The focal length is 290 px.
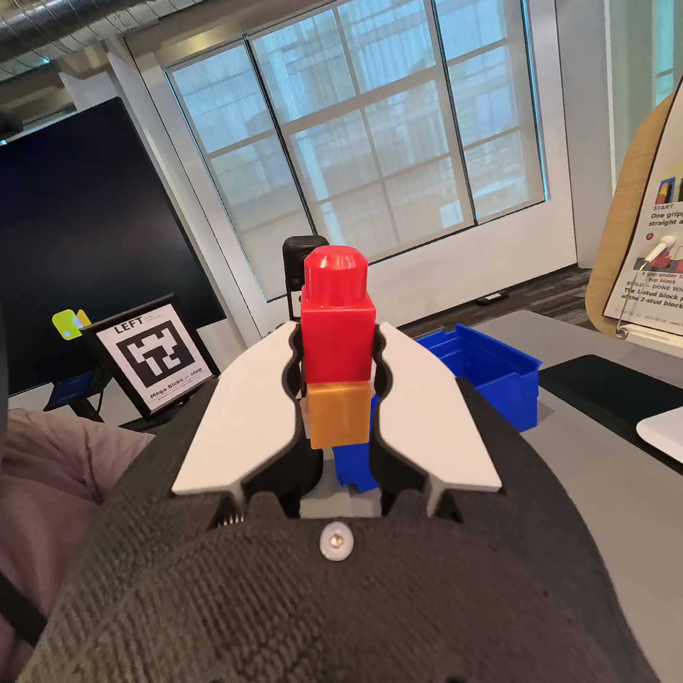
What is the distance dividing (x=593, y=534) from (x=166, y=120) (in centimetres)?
336.9

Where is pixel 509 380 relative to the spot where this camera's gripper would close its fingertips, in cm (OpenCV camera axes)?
(20.9, 5.4, 20.9)

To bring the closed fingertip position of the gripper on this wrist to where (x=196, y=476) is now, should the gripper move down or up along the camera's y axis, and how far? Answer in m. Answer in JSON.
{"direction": "down", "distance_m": 0.037}

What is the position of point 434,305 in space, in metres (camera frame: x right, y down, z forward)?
(0.977, -0.379, 3.009)

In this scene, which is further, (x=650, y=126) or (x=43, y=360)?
(x=43, y=360)

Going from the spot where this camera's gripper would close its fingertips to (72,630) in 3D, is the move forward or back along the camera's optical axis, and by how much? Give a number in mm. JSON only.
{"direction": "back", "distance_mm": 102}

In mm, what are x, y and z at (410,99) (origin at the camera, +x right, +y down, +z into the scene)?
(612, -2149, 2548)

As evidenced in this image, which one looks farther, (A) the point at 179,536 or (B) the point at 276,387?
(B) the point at 276,387

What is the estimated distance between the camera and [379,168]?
269.1cm

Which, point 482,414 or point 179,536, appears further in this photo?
point 482,414

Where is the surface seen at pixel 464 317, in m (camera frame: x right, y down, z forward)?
(1.202, -0.235, 2.802)

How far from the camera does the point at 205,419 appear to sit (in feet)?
0.26

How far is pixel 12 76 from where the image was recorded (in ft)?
5.98

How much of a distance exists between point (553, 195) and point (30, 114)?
4.59 m

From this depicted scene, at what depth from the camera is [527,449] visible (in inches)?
2.79

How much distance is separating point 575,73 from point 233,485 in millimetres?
3765

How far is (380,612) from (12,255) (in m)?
1.97

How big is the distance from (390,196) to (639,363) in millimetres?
2730

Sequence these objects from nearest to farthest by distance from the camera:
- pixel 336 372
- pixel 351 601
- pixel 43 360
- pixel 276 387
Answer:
pixel 351 601 < pixel 276 387 < pixel 336 372 < pixel 43 360

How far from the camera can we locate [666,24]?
2.38 metres

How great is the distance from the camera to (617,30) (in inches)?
85.21

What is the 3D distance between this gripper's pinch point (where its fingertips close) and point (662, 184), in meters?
0.36

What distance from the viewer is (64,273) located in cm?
131.6

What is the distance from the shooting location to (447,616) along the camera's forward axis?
0.04 m

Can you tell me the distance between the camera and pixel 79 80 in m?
2.05

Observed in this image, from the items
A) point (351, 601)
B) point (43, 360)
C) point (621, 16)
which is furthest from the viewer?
point (621, 16)
